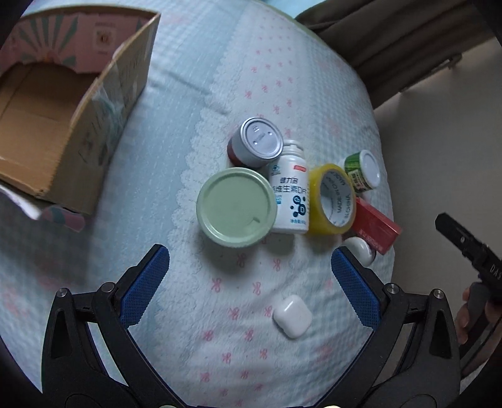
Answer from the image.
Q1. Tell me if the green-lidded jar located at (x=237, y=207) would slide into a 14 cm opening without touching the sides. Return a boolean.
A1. true

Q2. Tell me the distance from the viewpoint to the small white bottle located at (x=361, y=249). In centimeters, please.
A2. about 21.7 cm

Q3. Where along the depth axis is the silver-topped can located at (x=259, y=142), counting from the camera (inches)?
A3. about 6.9 in

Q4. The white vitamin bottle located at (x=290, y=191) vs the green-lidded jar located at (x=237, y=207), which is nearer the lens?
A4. the green-lidded jar

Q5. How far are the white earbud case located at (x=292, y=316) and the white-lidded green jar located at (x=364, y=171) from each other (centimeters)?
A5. about 21.3 cm

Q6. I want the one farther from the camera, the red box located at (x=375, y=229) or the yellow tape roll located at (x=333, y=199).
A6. the yellow tape roll

